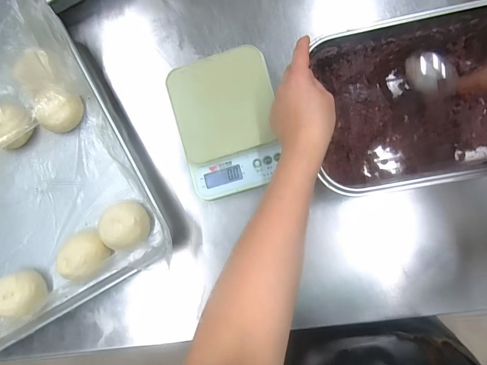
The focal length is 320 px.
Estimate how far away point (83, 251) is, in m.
0.438
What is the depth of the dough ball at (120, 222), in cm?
45.8
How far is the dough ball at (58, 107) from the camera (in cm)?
47.6
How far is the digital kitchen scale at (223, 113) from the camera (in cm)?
46.4
